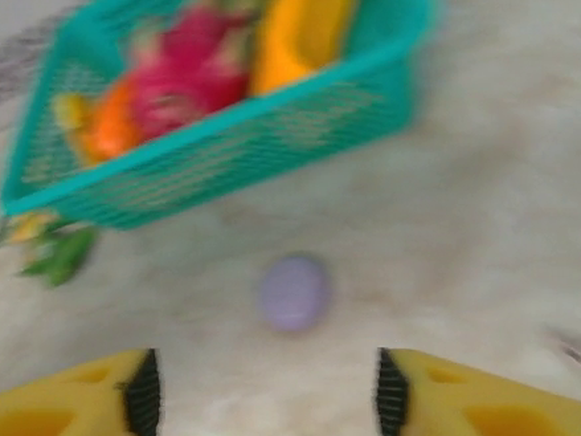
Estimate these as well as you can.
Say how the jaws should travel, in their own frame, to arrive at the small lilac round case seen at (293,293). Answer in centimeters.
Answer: 1.7 centimeters to the right; 13.6 centimeters down; 19.6 centimeters forward
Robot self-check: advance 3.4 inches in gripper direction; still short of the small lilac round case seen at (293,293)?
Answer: yes
